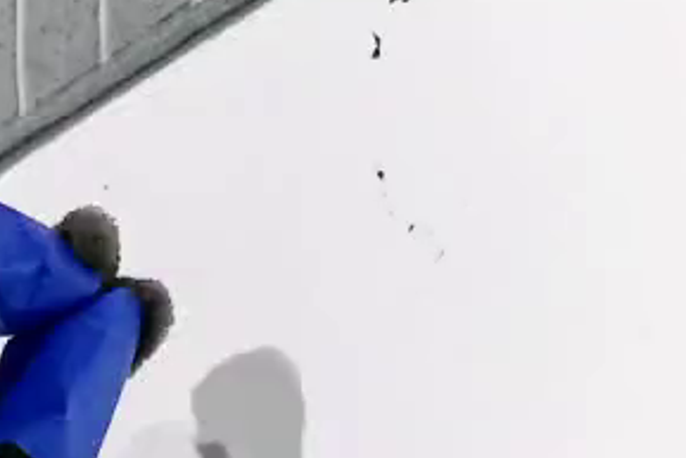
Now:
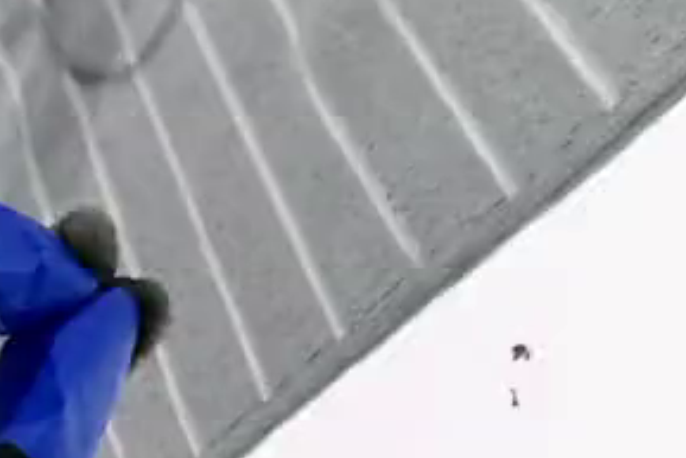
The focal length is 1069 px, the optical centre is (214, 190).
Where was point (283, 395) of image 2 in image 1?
[119, 61]
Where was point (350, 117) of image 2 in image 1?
out of view
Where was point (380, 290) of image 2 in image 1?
out of view
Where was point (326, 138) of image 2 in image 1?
out of view
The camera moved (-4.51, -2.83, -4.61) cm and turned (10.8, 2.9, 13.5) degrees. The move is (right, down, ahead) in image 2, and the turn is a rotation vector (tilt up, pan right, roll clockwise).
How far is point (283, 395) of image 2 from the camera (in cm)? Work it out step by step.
Match in image 1: (119, 61)
Lens distortion: small
Without the rotation = (119, 61) rotated by (-10.8, -2.9, -13.5) degrees = (61, 293)
Disparity in x = 61 - 283 = -222 px
Pixels from centre = 61 - 214 = -153 px
Depth = (focal length * move right - pixels from centre * move ahead) / disparity = (1069 * (-4.51) - (-153) * (-4.61)) / (-222) = (-4821.19 - 705.33) / (-222) = -5526.52 / (-222) = 24.9 cm
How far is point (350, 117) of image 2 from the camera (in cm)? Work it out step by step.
Match in image 1: out of view, so can't triangulate
Depth by eye ~ 25.7 cm
